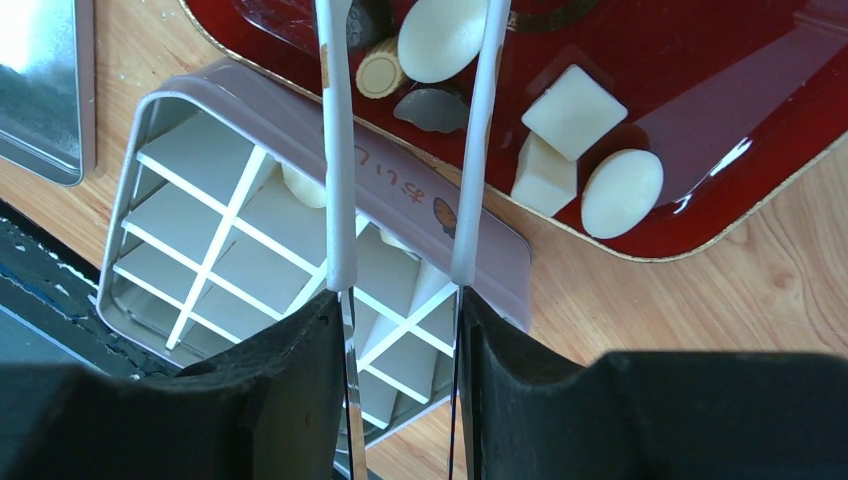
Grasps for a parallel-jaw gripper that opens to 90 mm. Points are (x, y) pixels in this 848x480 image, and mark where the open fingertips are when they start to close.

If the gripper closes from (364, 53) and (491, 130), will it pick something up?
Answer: No

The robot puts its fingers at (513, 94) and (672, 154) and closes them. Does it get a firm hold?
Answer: No

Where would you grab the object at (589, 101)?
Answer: [[469, 115], [626, 165]]

